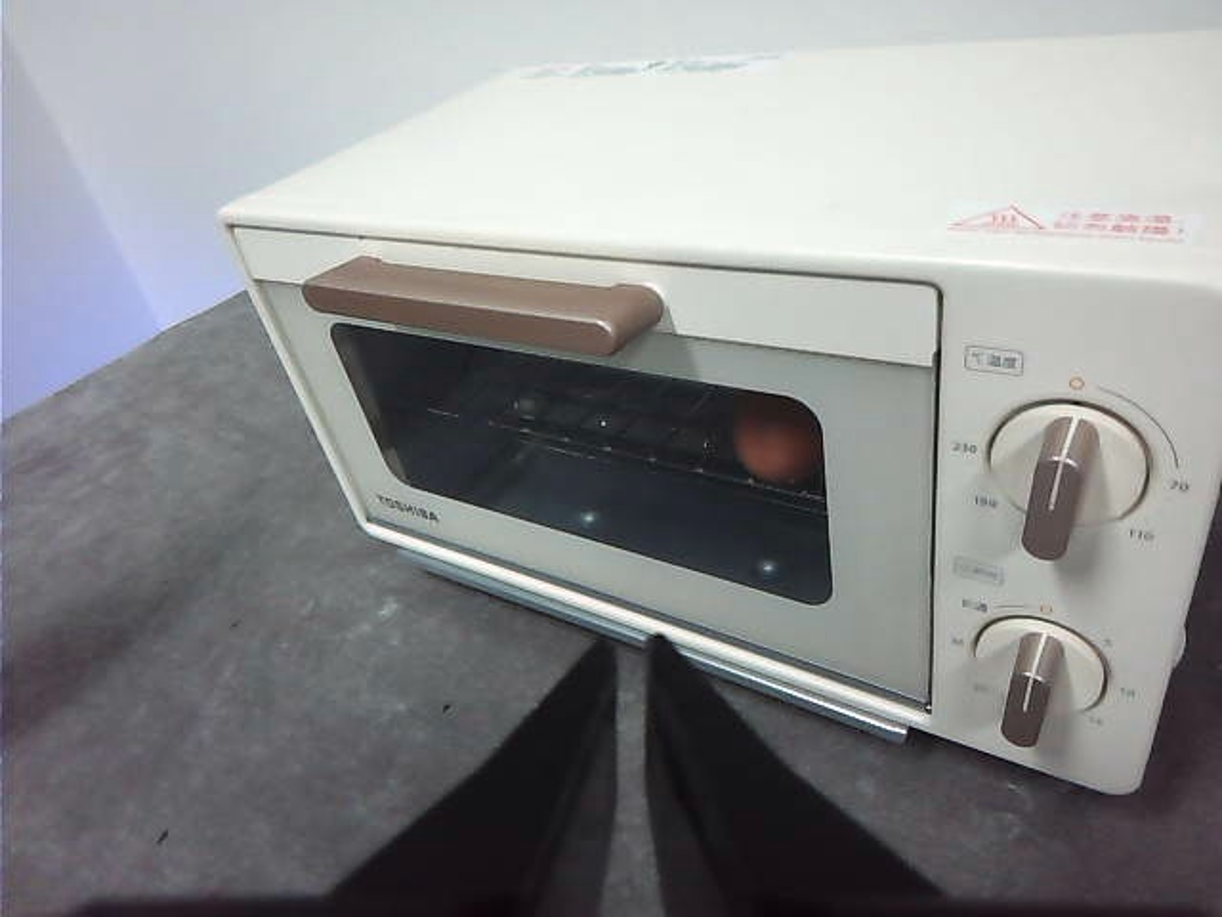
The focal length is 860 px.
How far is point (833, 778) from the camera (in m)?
0.33
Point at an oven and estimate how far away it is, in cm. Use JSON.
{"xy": [766, 172], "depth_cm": 27.5}
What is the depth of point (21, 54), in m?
0.84
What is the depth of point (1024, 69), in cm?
31.8
